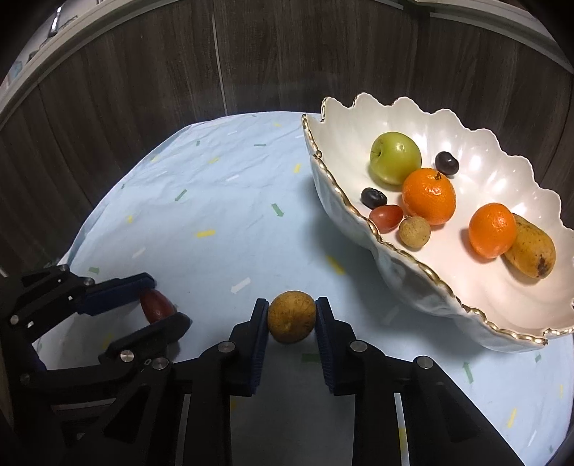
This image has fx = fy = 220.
Q: How far back from the lens is the spot at (332, 328)?
[A] 4.1 centimetres [B] 19.4 centimetres [C] 1.9 centimetres [D] 9.0 centimetres
A: D
Q: How far back from the lens is the spot at (248, 65)?
[A] 59.0 centimetres [B] 32.4 centimetres [C] 9.8 centimetres [D] 17.8 centimetres
A: B
Q: How far back from the lens is the spot at (125, 287)?
[A] 3.0 centimetres [B] 11.0 centimetres [C] 5.7 centimetres
A: B
Q: How far back from the lens is the spot at (425, 244)?
[A] 24.9 centimetres [B] 43.3 centimetres [C] 14.3 centimetres
A: C
Q: How far back from the lens is the spot at (317, 346)?
[A] 11.0 centimetres [B] 21.4 centimetres [C] 5.7 centimetres
A: A
